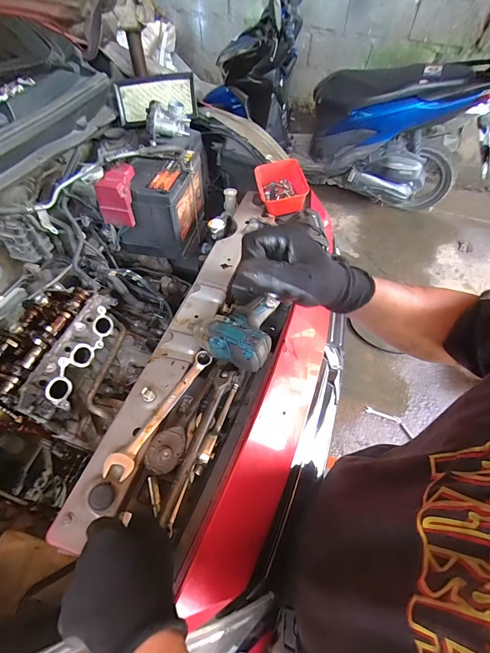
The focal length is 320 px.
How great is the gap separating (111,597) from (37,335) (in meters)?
0.55

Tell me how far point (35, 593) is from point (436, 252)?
2.24 m

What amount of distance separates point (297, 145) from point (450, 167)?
97.6cm

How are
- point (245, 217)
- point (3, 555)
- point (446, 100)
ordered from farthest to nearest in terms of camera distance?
point (446, 100) > point (245, 217) > point (3, 555)

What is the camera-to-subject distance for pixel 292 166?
2.811 feet

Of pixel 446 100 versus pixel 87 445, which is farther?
pixel 446 100

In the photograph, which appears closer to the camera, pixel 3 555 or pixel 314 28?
pixel 3 555

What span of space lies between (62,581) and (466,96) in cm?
203.1

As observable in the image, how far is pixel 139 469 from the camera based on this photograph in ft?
1.45

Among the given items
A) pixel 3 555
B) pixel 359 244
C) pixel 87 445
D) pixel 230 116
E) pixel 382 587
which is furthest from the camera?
pixel 359 244

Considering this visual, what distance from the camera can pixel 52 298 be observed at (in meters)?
0.80

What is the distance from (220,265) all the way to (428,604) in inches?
24.45

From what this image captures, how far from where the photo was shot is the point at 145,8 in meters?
1.86

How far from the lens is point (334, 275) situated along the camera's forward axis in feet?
1.03

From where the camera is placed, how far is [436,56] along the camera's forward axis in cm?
174.1

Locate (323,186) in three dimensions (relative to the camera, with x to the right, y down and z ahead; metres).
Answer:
(0.548, -0.982, 2.265)

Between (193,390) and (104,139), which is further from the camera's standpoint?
(104,139)

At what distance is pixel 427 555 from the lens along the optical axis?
0.696ft

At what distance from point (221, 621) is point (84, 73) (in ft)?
4.24

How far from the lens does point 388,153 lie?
180.9cm

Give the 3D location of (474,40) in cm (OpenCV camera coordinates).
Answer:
(113.3, -141.7, 160.0)

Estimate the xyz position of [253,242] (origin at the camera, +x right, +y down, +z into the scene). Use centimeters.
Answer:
(0.8, -7.6, 29.2)

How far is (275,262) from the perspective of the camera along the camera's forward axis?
0.29 metres
